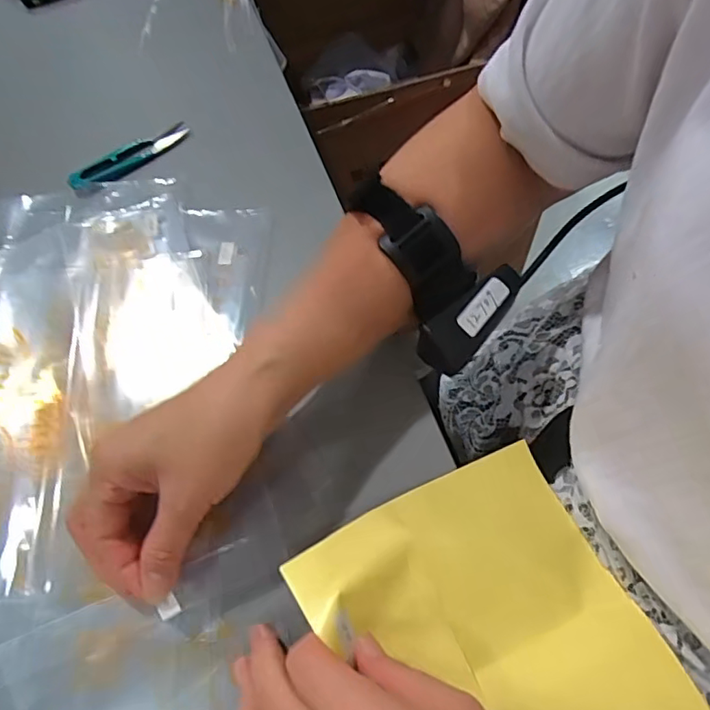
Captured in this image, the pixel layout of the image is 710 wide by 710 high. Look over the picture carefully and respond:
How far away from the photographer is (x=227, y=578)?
12.28 inches

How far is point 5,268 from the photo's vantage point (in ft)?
1.325

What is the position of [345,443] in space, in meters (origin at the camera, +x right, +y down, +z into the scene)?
(-0.006, 0.055, 0.342)

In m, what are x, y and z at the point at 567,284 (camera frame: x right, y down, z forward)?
(0.154, -0.051, 0.401)

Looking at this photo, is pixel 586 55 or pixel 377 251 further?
pixel 377 251

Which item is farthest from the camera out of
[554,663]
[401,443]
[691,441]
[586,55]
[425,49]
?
[425,49]

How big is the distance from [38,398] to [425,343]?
0.254 meters

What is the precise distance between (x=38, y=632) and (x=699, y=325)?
1.166 feet

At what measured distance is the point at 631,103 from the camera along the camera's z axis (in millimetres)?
252

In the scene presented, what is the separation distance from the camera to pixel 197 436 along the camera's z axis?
0.869 feet

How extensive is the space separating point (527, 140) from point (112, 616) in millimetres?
352

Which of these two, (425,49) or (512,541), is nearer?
(512,541)

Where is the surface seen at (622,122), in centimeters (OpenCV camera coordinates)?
(12.8, -11.1, 26.4)

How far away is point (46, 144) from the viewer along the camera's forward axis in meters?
0.596

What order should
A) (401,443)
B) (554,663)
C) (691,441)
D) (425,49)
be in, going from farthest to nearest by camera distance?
1. (425,49)
2. (401,443)
3. (554,663)
4. (691,441)

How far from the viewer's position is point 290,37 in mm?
929

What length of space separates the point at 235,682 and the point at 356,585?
84 mm

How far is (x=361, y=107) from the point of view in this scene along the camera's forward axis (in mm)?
639

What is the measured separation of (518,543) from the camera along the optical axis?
1.017 ft

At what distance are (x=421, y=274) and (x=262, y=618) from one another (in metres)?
0.210

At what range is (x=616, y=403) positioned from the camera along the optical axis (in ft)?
0.833

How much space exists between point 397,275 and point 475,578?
0.558 ft

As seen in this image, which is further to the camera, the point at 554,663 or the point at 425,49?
the point at 425,49
